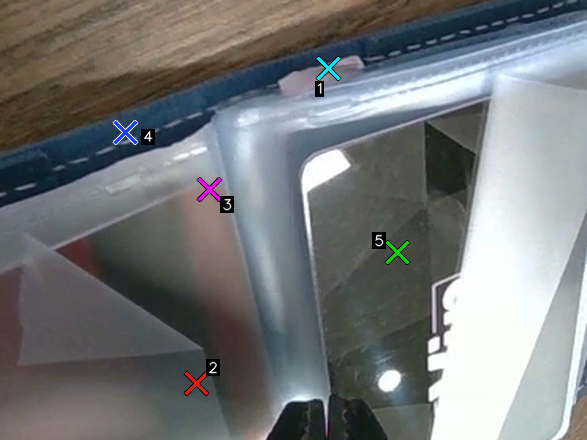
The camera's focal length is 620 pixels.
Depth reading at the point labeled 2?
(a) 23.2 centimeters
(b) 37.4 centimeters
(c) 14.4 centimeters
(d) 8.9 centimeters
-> (d) 8.9 centimeters
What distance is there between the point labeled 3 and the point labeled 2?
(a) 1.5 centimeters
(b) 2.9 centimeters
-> (b) 2.9 centimeters
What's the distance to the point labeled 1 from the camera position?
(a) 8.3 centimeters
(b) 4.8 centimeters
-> (a) 8.3 centimeters
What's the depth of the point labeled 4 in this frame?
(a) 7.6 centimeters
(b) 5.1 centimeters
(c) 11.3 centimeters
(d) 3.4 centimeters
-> (a) 7.6 centimeters
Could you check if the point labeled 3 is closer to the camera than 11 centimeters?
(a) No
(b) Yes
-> (b) Yes
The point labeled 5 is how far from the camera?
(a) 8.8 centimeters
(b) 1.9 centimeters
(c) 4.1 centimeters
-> (a) 8.8 centimeters
